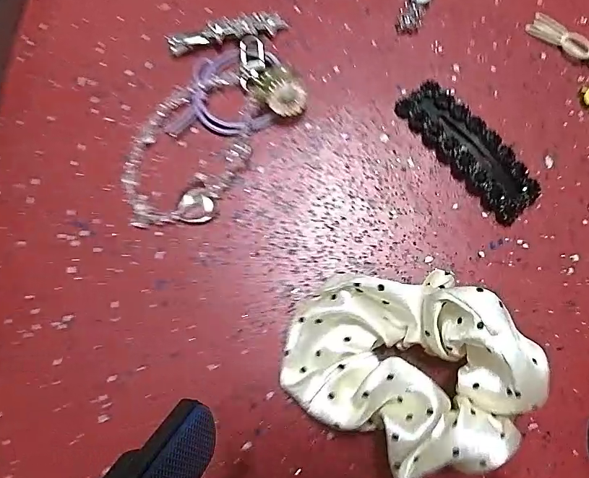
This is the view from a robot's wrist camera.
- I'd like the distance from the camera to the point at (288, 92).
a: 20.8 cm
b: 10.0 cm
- a
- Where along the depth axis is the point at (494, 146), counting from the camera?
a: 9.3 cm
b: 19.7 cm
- b
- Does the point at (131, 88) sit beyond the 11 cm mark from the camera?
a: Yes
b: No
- a
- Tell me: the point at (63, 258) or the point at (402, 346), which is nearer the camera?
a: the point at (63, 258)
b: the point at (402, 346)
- b
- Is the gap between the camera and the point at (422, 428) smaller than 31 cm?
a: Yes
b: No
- a
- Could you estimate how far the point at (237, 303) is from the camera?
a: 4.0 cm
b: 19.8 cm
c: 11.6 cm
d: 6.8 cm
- b
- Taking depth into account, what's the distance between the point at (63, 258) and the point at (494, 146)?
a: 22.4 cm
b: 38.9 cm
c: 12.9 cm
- a
